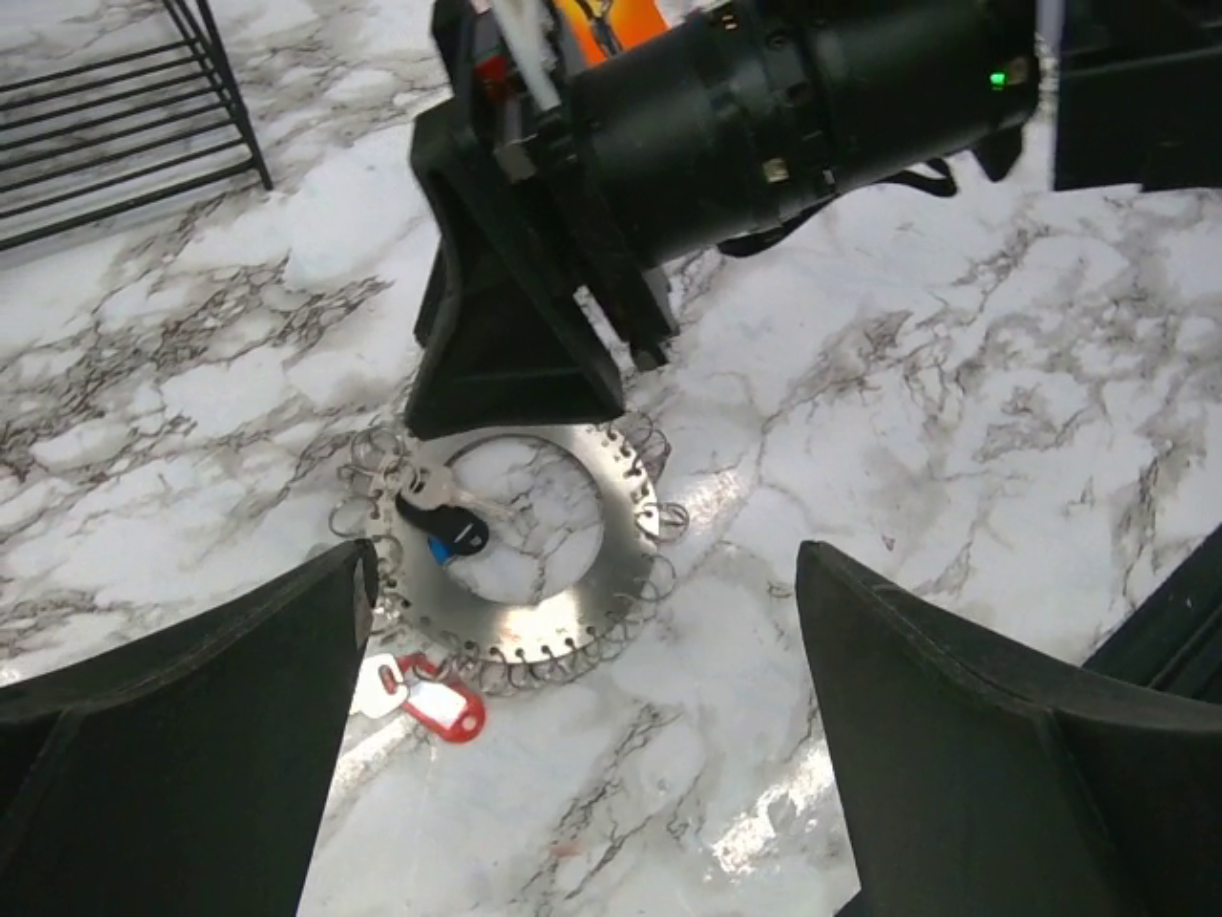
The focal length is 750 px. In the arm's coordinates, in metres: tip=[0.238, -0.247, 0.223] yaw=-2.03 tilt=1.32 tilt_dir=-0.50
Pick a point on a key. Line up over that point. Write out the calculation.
Key: at (379, 692)
Where the gripper would land: (528, 707)
Offset right in the image ≈ -0.065 m
Offset up in the image ≈ 0.006 m
Image right, in the arm's axes = (cos(yaw), sin(yaw)) = (cos(-2.03), sin(-2.03)) = (-0.443, -0.896)
Image up, in the arm's axes = (-sin(yaw), cos(yaw)) = (0.896, -0.443)
Move = offset right · image right + offset up · image up = -0.065 · (-0.443, -0.896) + 0.006 · (0.896, -0.443) = (0.034, 0.056) m
New position = tip + move = (0.238, -0.247) + (0.034, 0.056) = (0.272, -0.191) m
Distance to move = √(0.034² + 0.056²) = 0.066 m
Lined up before the move (within 0.02 m)? 0.066 ≥ 0.02, so no
